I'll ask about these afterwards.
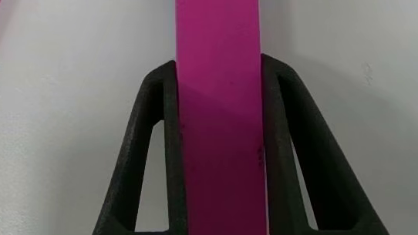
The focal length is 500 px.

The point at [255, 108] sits 117 millimetres from the camera.
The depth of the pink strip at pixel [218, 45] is 118 millimetres.
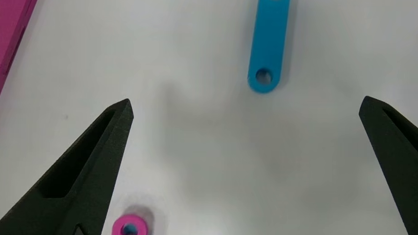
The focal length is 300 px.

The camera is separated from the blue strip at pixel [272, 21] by 169 millimetres.
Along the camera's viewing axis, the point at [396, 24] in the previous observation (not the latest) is 131 millimetres out.
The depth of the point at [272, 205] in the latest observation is 167 millimetres.
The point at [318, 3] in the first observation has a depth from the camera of 131 millimetres.
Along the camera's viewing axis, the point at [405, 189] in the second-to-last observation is 127 millimetres out.
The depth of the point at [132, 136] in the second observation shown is 179 millimetres.
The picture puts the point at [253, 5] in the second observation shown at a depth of 179 millimetres.
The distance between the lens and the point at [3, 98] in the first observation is 127 millimetres.
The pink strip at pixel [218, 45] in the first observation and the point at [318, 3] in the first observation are 32 millimetres apart.
